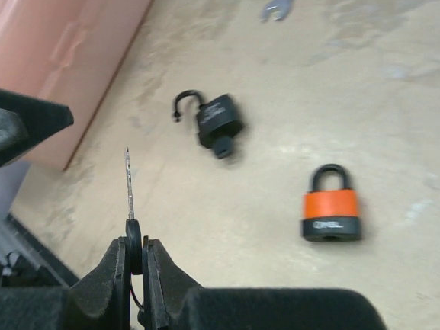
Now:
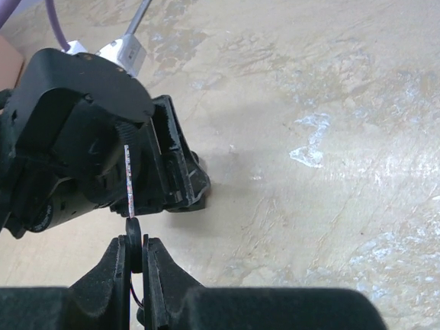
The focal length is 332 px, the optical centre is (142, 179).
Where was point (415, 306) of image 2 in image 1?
out of view
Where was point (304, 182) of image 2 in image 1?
out of view
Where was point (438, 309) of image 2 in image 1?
out of view
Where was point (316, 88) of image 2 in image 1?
out of view
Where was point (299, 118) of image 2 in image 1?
out of view
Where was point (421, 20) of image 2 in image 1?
out of view
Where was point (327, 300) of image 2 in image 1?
on the gripper
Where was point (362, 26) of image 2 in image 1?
out of view
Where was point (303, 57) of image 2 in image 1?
out of view
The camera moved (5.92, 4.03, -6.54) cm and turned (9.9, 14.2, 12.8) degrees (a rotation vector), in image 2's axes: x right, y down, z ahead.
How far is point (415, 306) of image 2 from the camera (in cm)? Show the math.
Match in image 1: out of view, so can't triangulate
Depth ≈ 24.6 cm
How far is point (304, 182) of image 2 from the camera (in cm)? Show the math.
Match in image 1: out of view, so can't triangulate
Depth ≈ 32.0 cm
